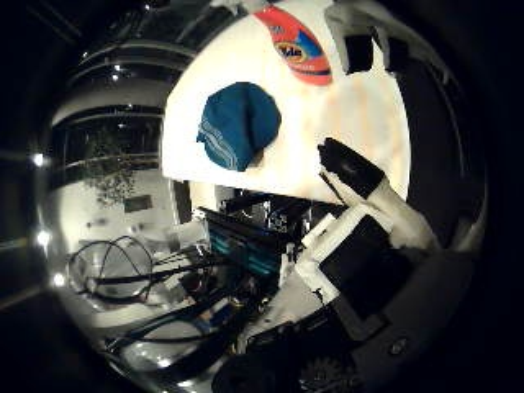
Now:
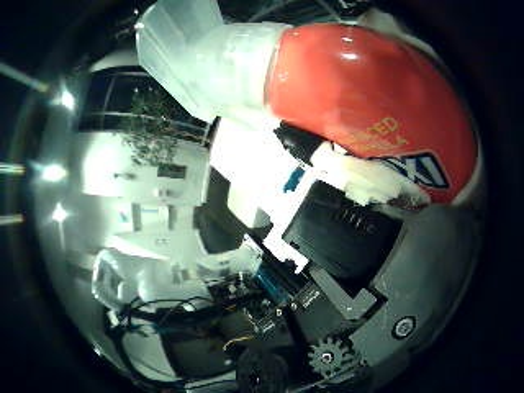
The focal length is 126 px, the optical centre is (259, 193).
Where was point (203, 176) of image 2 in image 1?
[170, 198]
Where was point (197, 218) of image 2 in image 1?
hidden
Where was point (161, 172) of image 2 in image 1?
[128, 209]
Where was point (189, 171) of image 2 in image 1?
[154, 198]
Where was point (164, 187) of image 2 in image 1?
[135, 222]
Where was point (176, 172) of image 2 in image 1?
[142, 204]
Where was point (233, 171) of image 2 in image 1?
[177, 167]
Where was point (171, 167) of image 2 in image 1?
[136, 200]
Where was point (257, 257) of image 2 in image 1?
[203, 221]
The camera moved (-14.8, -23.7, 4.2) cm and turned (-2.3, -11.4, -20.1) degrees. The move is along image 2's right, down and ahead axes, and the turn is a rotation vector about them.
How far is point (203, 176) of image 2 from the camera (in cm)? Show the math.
In image 1: (170, 198)
Lens distortion: too large to triangulate
Depth by eye: about 337.1 cm
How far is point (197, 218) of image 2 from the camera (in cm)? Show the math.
In image 1: hidden, so can't triangulate
Depth by eye: about 373.6 cm
